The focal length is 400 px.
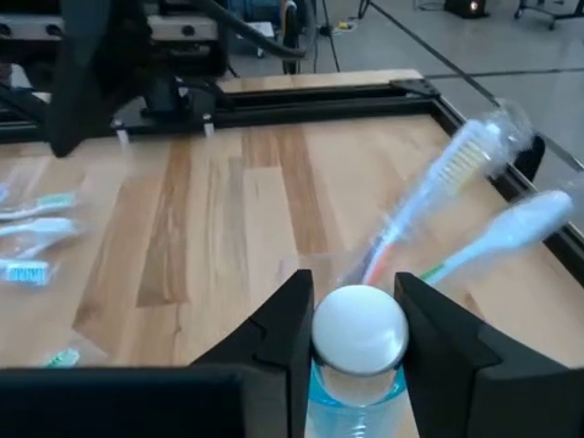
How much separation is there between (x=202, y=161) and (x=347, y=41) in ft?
11.957

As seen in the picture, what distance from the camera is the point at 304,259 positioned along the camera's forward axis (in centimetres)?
34.6

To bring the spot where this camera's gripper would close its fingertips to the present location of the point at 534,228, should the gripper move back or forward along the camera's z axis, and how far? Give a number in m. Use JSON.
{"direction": "forward", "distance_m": 0.030}

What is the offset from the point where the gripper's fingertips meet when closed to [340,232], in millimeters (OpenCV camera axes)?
(29, -6, 263)

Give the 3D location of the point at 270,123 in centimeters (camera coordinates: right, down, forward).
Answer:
(-2.8, -13.1, 54.1)

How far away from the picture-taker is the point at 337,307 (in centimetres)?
9.0

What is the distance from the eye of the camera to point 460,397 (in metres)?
0.062

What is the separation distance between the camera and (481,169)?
0.515ft

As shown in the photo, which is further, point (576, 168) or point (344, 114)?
point (576, 168)

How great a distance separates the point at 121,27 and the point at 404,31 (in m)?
4.393

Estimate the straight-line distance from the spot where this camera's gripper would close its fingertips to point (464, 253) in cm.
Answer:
7.6

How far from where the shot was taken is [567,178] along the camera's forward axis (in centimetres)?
196.6

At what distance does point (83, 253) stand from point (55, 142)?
0.782ft

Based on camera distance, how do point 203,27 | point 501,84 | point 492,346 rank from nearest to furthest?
point 492,346, point 203,27, point 501,84

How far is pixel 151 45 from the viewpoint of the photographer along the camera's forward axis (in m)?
0.205

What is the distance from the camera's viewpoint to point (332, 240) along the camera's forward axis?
0.363 m

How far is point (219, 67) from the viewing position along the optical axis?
231mm

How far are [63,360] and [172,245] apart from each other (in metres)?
0.128

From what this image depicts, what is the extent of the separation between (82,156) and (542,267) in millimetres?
512

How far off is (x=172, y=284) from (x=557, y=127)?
2.804m

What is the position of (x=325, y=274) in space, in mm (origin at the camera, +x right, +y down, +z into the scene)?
(29, 47, 332)

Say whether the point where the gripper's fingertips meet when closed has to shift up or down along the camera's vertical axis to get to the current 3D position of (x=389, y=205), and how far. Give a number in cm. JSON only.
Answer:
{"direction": "up", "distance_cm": 3.3}

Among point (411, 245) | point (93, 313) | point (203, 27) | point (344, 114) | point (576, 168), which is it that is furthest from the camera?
point (576, 168)

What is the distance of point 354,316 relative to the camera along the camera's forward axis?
3.46 inches

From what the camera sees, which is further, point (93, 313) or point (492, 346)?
point (93, 313)

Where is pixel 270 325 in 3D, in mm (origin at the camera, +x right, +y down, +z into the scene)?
(-4, 19, 72)

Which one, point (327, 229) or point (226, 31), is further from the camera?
point (327, 229)
